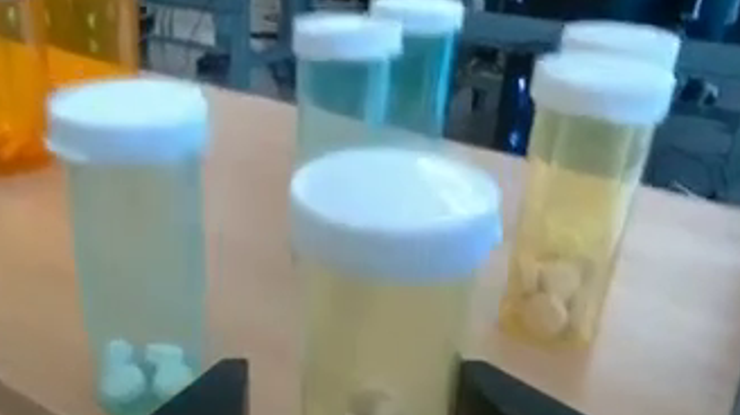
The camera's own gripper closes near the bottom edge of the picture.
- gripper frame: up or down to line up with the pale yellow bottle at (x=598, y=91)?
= up
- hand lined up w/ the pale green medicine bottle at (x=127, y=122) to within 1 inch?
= No
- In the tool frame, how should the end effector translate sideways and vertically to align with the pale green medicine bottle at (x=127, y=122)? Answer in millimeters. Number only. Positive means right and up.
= [-37, 36]
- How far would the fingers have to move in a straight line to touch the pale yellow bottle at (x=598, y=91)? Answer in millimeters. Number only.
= 80
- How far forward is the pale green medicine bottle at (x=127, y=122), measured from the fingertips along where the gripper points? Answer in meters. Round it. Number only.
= 0.02
